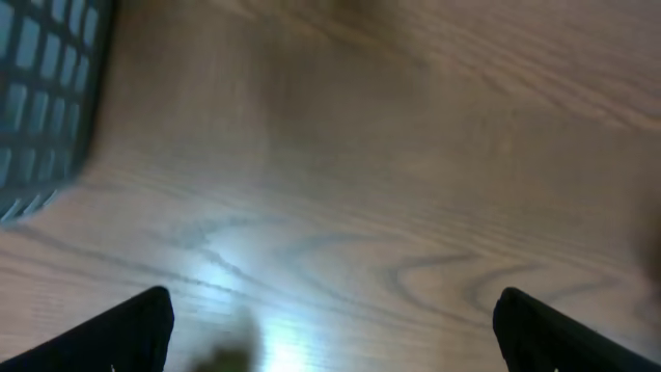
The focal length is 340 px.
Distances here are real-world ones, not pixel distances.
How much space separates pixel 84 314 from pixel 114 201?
0.360 ft

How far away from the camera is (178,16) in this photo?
312 mm

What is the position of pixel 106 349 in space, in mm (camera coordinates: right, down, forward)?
(-46, 34, 69)

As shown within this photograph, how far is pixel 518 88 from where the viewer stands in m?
0.371

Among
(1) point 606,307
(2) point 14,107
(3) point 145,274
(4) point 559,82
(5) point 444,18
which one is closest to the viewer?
(2) point 14,107

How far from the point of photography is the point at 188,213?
322mm

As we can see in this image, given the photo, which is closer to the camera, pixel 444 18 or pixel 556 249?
pixel 444 18

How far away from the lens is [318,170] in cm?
34.0

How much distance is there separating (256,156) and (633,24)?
0.461 metres

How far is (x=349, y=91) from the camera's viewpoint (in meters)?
0.341

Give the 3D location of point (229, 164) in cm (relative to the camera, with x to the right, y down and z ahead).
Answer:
(-9.7, -2.1, 32.6)

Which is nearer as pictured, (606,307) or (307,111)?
(307,111)

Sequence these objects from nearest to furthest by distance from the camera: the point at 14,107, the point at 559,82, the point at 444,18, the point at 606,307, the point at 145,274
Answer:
the point at 14,107
the point at 145,274
the point at 444,18
the point at 559,82
the point at 606,307

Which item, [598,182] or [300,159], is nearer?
[300,159]

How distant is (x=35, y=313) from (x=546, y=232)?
20.81 inches

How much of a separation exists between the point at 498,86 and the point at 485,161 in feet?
0.273

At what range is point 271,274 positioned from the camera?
0.338m

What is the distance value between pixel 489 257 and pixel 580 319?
15.0cm

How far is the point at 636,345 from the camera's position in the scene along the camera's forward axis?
41.5cm

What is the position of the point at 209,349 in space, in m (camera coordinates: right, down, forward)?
(-0.120, 0.162, 0.332)

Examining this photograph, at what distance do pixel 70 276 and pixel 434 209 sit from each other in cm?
36.0

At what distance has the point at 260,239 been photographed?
0.334 metres

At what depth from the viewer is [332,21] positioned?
0.335 metres
